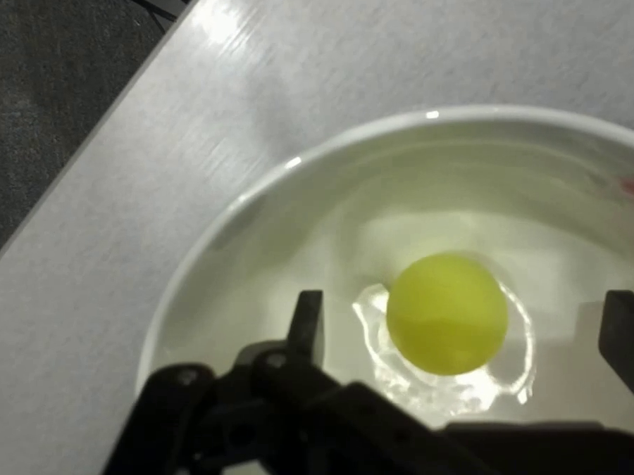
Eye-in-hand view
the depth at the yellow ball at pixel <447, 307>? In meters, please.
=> Around 0.16 meters.
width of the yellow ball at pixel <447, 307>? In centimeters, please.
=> Around 4 centimeters.
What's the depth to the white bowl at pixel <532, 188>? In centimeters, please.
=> Around 15 centimeters.
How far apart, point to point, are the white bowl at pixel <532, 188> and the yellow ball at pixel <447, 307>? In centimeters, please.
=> Around 4 centimeters.
